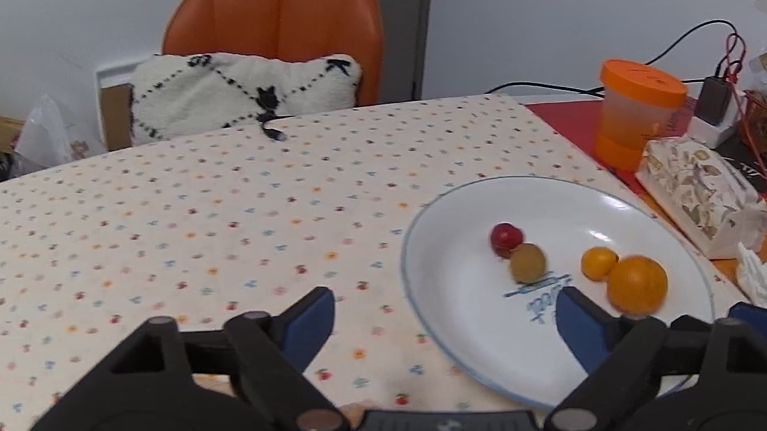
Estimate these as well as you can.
Prompt: If each half of the frame held a separate inventory, which half's inventory, right or left, would contain the large orange at x=638, y=281?
Response: right

Prompt: Suppose the image is mirrored across its horizontal midline. Is the large orange at x=638, y=281 then right or left of centre?
Response: right

